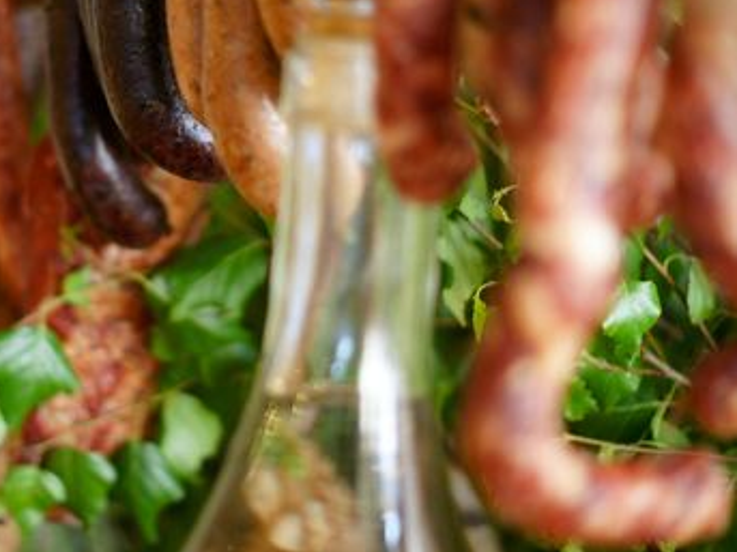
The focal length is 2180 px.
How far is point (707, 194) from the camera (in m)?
0.640
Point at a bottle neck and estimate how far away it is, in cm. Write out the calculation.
Pixel: (344, 237)
Opposite edges: (331, 26), (353, 391)
Apparent size = √((353 - 331)² + (391 - 26)²) = 366 px
Physical size ≈ 12.5 cm
Distance from the camera = focal length · physical size / apparent size = 2180 · 12.5 / 366 = 74.5 cm
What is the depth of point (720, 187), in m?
0.638
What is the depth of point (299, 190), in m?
0.742
